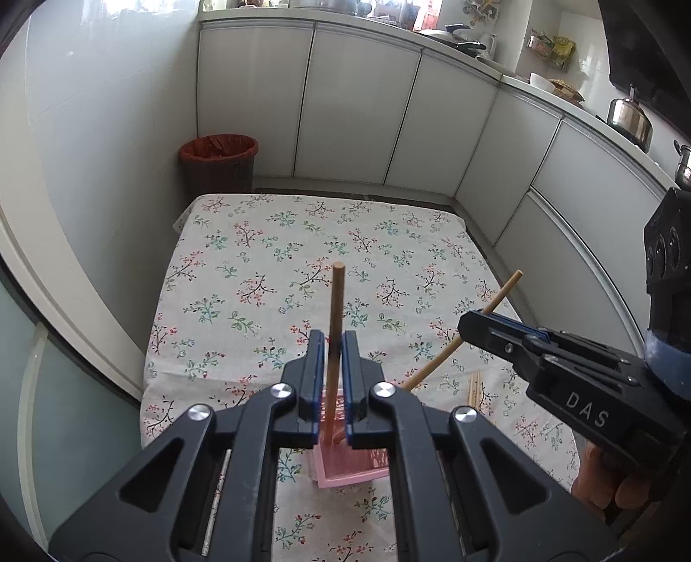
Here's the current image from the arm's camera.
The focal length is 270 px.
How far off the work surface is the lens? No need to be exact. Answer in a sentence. It's 295 millimeters up.
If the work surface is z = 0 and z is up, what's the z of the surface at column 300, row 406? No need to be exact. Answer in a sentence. It's 212 millimeters up.
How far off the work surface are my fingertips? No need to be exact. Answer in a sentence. The drop is 176 millimeters.
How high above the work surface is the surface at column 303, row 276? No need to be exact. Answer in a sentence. Its height is 0 millimeters.
